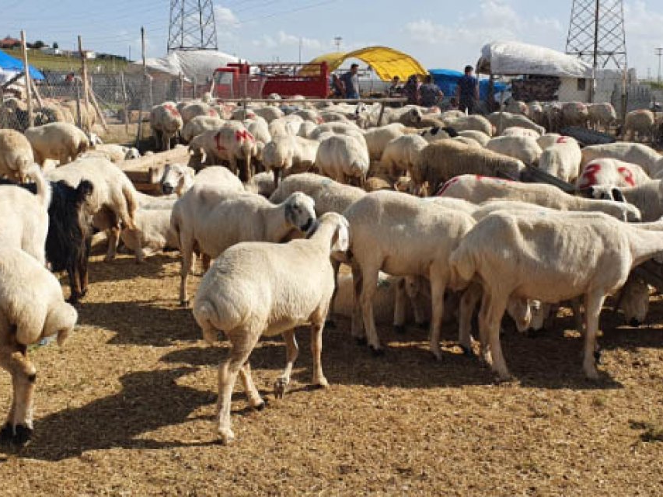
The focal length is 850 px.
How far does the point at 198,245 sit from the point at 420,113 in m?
16.4

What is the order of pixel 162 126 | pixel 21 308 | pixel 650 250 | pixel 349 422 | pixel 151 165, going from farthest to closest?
pixel 162 126 > pixel 151 165 > pixel 650 250 > pixel 349 422 > pixel 21 308

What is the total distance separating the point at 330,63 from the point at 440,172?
50763 mm

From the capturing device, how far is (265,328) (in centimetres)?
618

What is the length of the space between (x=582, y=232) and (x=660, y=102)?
147ft

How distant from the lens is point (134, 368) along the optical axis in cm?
736

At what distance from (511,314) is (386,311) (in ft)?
4.91

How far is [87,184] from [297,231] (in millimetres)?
2627

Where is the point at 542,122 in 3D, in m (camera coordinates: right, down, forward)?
(8.44, -5.04, 33.89)

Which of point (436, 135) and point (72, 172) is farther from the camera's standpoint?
point (436, 135)

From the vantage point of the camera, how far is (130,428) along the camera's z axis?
6061mm

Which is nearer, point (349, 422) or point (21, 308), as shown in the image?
point (21, 308)

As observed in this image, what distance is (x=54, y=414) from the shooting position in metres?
6.27

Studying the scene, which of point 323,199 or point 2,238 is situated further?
point 323,199

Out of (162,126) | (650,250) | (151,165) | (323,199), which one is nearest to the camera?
(650,250)

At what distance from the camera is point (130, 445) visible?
5.76m

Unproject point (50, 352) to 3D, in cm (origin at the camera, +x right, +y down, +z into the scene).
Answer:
(-254, 95, 768)

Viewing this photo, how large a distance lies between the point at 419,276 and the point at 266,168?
8.36 m

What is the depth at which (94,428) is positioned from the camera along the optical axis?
6.04 meters

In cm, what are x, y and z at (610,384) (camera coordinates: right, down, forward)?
(235, 114, 716)

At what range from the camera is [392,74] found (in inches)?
2390

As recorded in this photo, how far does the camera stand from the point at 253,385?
21.2 feet

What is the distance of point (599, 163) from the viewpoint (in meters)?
12.2
